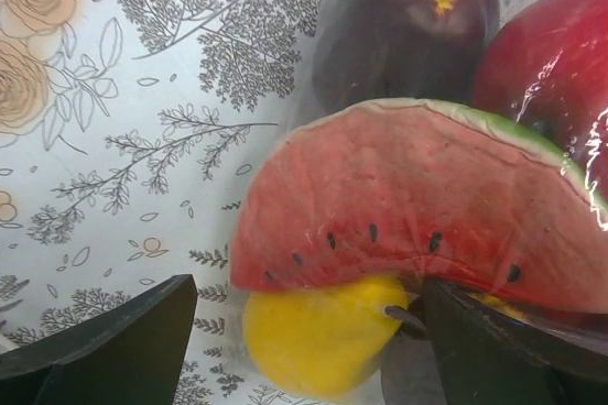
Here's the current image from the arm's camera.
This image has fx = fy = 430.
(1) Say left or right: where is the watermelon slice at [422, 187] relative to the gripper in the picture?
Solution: Right.
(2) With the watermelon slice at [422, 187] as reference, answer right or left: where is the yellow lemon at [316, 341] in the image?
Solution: Left.
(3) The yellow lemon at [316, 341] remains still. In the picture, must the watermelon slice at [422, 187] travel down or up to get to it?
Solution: Down.
